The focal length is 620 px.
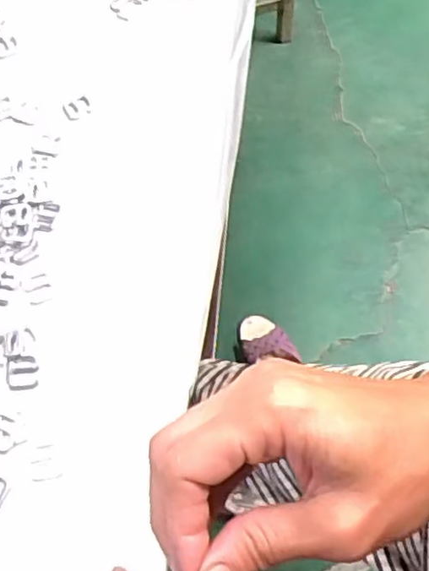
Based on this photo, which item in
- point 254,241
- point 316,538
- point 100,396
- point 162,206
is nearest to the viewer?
point 316,538

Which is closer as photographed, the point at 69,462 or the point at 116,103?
the point at 69,462

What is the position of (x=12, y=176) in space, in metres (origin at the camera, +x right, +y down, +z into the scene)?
(-0.121, -0.065, 0.368)

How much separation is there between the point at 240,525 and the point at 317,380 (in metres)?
0.057

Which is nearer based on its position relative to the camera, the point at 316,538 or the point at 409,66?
the point at 316,538

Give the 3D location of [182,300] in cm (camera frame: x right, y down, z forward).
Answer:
(-1.8, 0.8, 36.0)

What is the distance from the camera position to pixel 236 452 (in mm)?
211

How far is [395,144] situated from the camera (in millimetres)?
1350

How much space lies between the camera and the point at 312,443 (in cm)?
20.7

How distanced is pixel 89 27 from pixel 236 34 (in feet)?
0.355

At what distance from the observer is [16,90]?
15.72 inches

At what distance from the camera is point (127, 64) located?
41.3 centimetres

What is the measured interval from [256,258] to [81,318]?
0.896 meters

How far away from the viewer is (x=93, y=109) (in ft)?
1.291

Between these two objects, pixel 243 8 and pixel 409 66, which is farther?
pixel 409 66

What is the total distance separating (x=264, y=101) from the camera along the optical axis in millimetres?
1421

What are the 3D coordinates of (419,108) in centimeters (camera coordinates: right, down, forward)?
(46.8, -40.4, 139.7)

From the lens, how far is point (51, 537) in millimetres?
295

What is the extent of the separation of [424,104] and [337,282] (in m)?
0.506

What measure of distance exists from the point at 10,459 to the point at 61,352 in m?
0.057

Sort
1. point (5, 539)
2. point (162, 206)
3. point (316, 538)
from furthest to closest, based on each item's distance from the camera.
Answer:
point (162, 206) → point (5, 539) → point (316, 538)

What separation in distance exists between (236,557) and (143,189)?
230mm

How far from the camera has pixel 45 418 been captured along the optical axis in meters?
0.316
